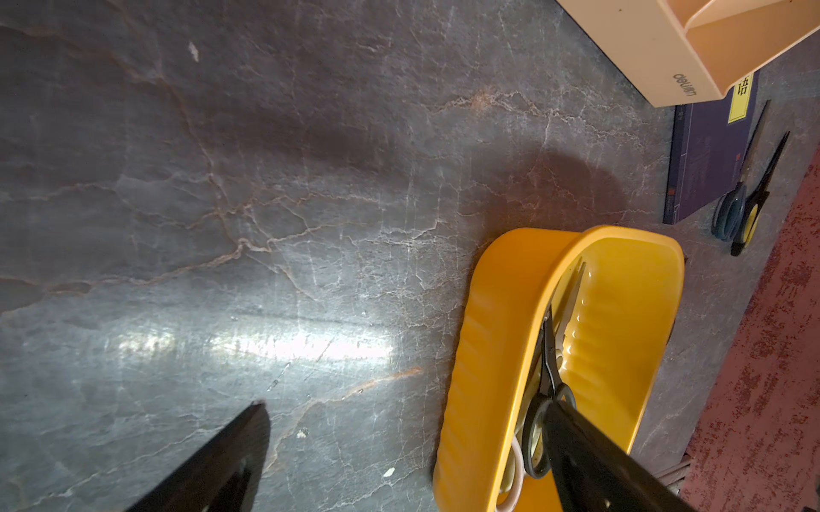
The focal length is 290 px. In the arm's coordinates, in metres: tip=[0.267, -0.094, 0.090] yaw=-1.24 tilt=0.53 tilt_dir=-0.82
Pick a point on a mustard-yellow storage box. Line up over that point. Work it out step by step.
Mustard-yellow storage box: at (488, 354)
Where the gripper would land: (341, 315)
Error right in the picture ≈ 0.073 m
Error up in the picture ≈ -0.023 m
Picture right, in the arm's axes = (cos(yaw), sin(yaw)) = (cos(-1.24), sin(-1.24)) = (0.325, -0.946)
Picture up, in the arm's axes = (-sin(yaw), cos(yaw)) = (0.946, 0.325)
Move = error right * picture right + error up * picture up = 0.073 * (0.325, -0.946) + (-0.023) * (0.946, 0.325) = (0.002, -0.077) m
Target = tip + move = (0.267, -0.094) + (0.002, -0.077) = (0.269, -0.171) m
Length of the move = sqrt(0.002^2 + (-0.077)^2) = 0.077 m
Lined up before moving (within 0.02 m)? 0.077 >= 0.02, so no
